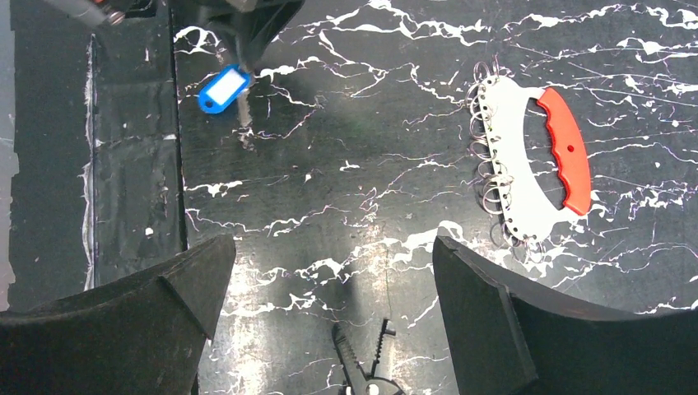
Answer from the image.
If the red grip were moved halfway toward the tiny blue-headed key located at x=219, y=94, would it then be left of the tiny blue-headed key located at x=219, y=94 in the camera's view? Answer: no
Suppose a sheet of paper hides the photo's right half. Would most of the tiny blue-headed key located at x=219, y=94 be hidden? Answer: no
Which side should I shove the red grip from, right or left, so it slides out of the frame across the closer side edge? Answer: left
